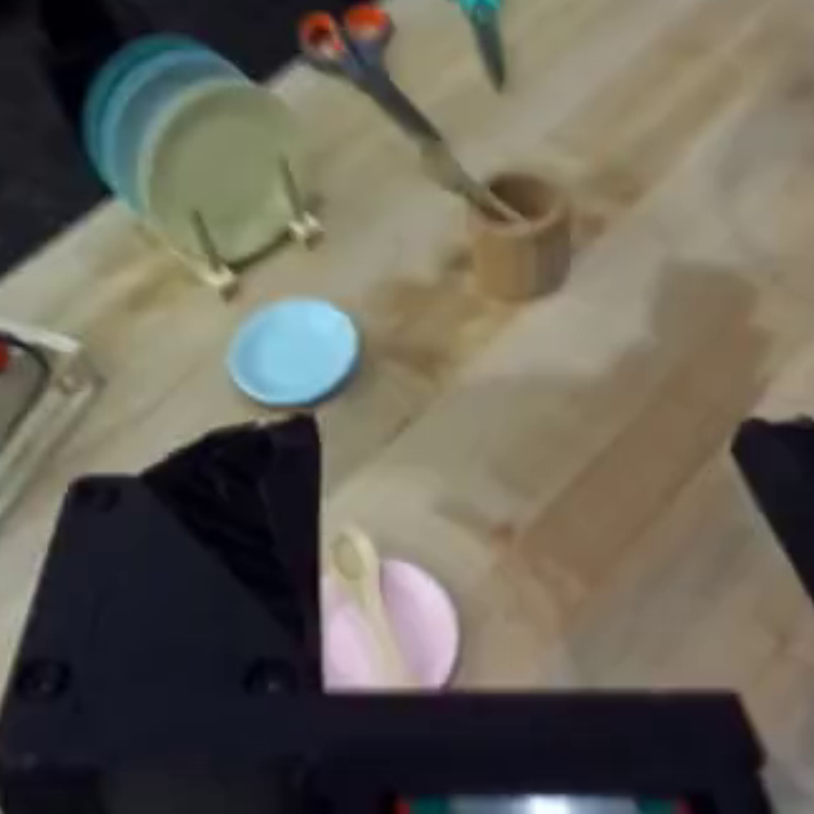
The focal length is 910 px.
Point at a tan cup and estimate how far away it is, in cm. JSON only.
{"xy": [521, 247], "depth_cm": 52.4}
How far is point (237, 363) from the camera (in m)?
0.552
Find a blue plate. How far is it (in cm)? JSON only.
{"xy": [292, 350], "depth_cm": 56.2}
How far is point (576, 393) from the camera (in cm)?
50.7
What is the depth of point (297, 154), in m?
0.594
